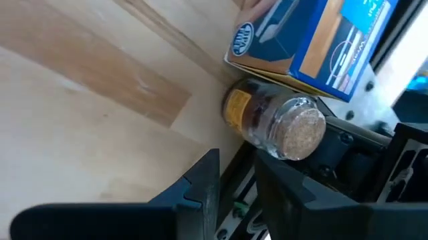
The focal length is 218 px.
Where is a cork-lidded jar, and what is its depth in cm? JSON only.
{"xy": [275, 123], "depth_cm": 11.2}
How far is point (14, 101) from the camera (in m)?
0.100
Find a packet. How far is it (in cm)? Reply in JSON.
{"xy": [314, 46], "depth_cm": 9.9}
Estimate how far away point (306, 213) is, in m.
0.055
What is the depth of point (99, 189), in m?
0.134
